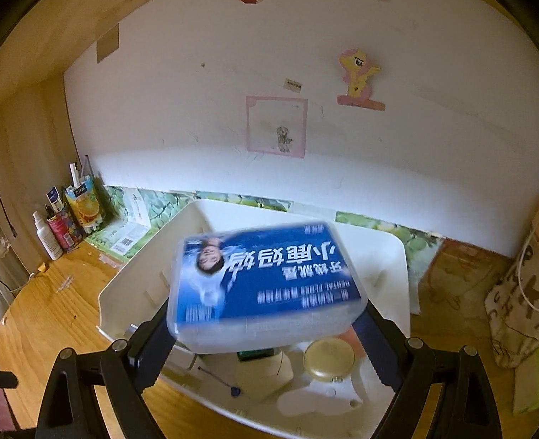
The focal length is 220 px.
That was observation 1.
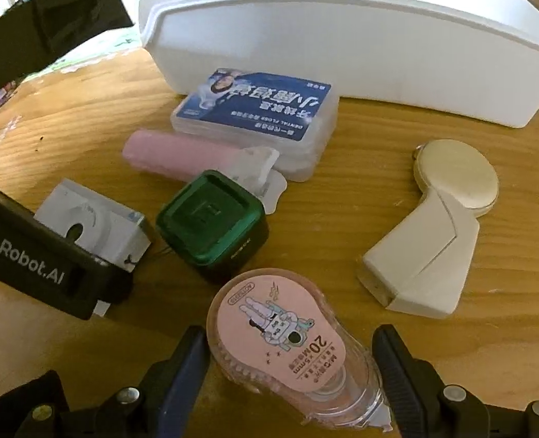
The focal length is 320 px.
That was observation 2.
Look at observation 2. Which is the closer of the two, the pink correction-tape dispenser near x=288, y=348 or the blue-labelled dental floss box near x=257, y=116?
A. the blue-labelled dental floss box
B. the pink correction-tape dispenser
B

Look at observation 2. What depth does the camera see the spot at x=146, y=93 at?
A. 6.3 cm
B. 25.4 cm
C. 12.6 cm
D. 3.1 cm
B

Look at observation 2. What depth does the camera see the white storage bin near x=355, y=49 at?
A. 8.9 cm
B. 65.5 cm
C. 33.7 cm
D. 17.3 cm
D

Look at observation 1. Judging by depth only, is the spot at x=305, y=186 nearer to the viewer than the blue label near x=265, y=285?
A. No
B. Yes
A

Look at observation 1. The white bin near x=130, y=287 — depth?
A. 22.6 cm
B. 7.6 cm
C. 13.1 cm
A

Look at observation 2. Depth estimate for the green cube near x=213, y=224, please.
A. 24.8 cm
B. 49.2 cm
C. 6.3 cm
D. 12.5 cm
D

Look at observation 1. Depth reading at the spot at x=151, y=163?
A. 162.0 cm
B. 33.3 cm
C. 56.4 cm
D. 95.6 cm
B

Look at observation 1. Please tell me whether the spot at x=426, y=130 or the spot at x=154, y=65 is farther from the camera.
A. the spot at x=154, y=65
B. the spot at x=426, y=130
A

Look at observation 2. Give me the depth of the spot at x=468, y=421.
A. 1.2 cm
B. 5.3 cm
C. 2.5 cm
B

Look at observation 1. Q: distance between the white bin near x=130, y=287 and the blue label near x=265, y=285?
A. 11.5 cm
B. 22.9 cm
B

